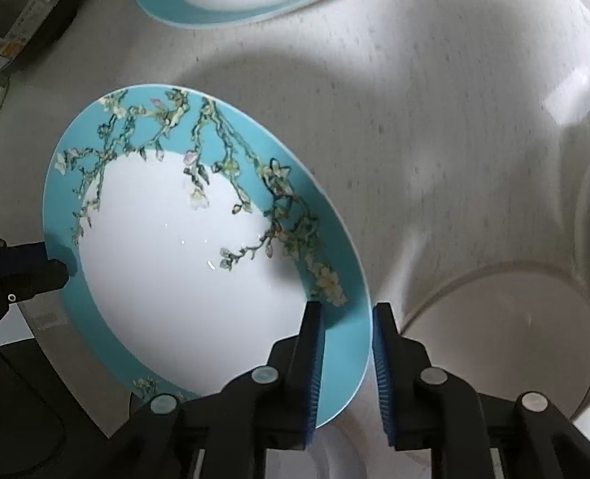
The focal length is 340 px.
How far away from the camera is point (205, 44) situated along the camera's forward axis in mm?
193

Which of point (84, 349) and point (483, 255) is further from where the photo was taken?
point (84, 349)

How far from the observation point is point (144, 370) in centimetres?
20.2

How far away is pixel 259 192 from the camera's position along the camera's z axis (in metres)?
0.140

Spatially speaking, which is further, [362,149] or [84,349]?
[84,349]

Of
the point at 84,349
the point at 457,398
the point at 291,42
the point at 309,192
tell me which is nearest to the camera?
the point at 457,398

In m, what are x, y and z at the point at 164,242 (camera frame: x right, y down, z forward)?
(-0.072, 0.002, 0.174)

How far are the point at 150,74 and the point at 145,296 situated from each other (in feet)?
0.508

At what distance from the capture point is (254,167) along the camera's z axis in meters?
0.135

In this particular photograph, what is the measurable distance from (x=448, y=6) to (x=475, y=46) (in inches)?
1.09

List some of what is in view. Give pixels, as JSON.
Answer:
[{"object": "larger round dish", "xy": [508, 324]}]

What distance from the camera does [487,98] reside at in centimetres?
13.8

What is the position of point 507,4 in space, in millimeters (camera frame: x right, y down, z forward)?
(112, -132, 123)

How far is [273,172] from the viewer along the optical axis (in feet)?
0.432

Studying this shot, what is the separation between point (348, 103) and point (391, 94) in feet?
0.075

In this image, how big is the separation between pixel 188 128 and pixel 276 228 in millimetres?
61

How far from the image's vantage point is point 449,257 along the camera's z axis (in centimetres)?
15.7

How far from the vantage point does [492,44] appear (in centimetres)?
13.1
